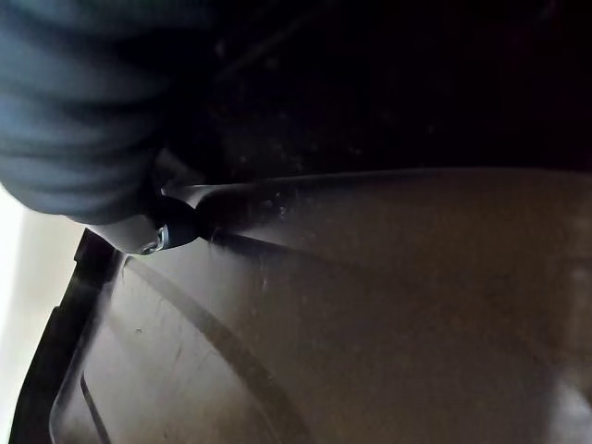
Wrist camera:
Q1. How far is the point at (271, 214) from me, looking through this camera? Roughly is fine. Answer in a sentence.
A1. That's 11 cm.

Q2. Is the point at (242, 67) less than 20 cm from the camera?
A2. yes

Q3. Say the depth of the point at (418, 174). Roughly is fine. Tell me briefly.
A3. About 8 cm.

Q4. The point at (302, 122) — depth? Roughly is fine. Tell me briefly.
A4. Around 9 cm.

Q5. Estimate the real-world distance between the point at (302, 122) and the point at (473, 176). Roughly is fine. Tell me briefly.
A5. Estimated: 5 cm.

